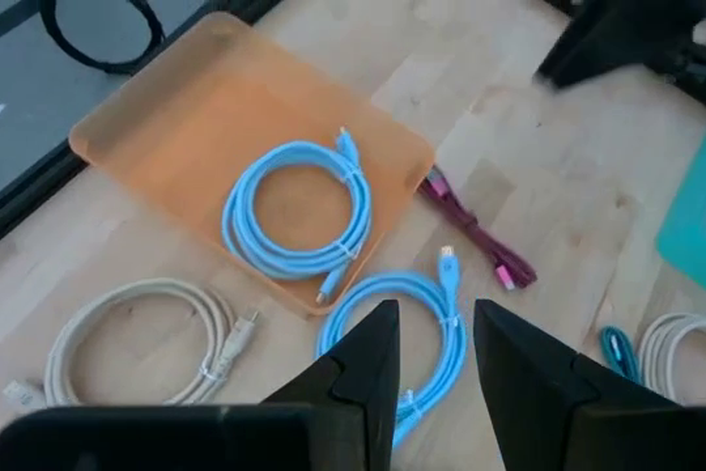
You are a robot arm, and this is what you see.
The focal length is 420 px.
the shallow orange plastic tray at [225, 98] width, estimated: 276 millimetres
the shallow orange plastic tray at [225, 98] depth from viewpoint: 442 millimetres
